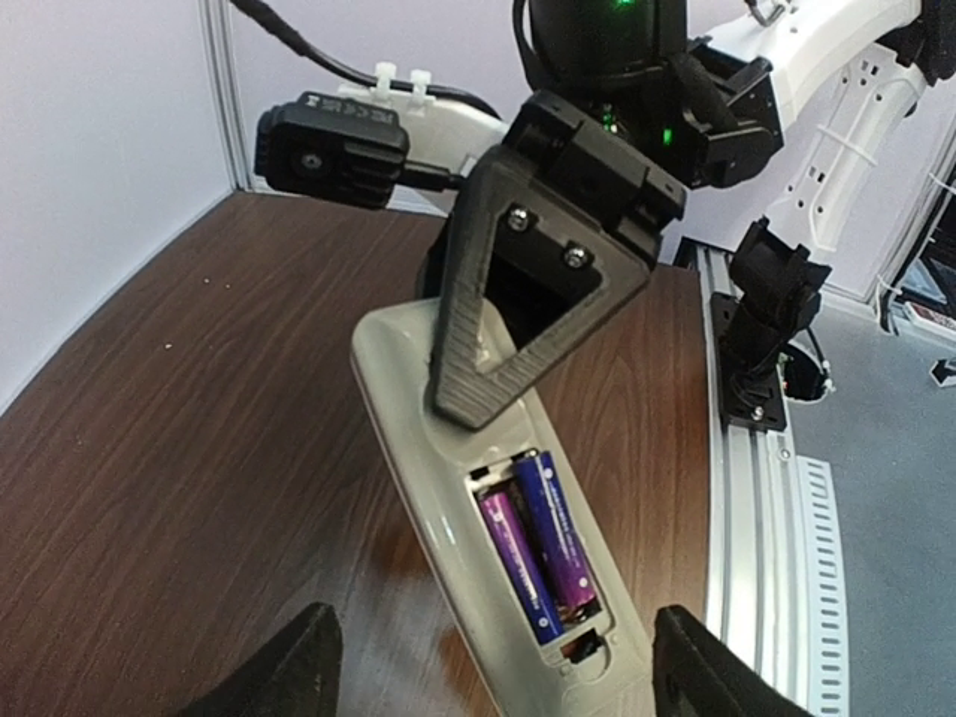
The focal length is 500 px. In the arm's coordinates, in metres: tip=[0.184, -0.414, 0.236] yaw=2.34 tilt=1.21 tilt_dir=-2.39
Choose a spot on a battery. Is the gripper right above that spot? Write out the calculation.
Battery: at (499, 514)
Spot straight below the gripper: (490, 661)
Gap right in the image ≈ 0.001 m
Gap up in the image ≈ 0.035 m
Image right, in the arm's axes = (cos(yaw), sin(yaw)) = (cos(2.34), sin(2.34)) = (-0.696, 0.718)
Image up, in the arm's axes = (-sin(yaw), cos(yaw)) = (-0.718, -0.696)
Move = gap right · image right + gap up · image up = 0.001 · (-0.696, 0.718) + 0.035 · (-0.718, -0.696) = (-0.026, -0.024) m
Target = tip + move = (0.184, -0.414) + (-0.026, -0.024) = (0.158, -0.438) m
Distance to move = √((-0.026)² + (-0.024)²) = 0.035 m
Lined up (within 0.02 m)? 0.035 ≥ 0.02, so no
